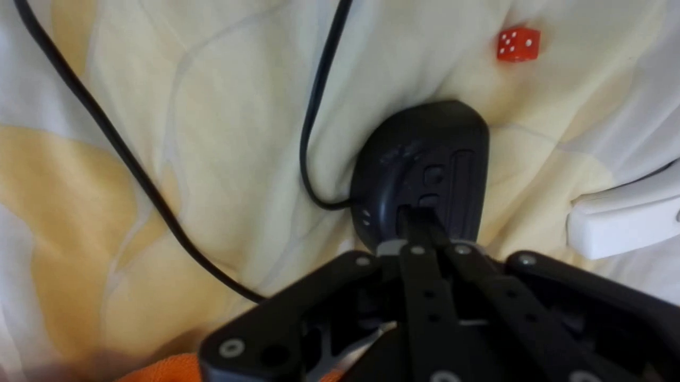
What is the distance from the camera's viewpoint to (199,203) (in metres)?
0.201

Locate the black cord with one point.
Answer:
(317, 90)

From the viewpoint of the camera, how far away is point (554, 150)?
0.240 metres

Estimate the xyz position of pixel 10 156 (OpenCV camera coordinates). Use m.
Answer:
(-0.144, -0.016, 0.169)

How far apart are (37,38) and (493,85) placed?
215 mm

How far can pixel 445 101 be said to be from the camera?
0.691 feet

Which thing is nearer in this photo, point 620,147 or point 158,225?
point 158,225

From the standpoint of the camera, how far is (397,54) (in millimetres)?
192

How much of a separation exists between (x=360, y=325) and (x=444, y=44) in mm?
146

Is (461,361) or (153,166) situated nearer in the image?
(461,361)

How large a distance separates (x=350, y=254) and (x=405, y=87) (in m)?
0.111

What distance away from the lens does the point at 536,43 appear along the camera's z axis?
0.208 metres

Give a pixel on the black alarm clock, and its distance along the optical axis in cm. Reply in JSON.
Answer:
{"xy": [380, 164], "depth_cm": 19.3}

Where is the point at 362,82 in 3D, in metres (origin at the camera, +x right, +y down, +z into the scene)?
(0.010, -0.055, 0.193)

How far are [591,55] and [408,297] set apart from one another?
20.3cm

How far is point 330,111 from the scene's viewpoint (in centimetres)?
19.7

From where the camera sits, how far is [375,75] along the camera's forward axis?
19.3cm

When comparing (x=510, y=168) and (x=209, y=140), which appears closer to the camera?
(x=209, y=140)

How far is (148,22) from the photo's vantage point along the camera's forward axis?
0.545 feet
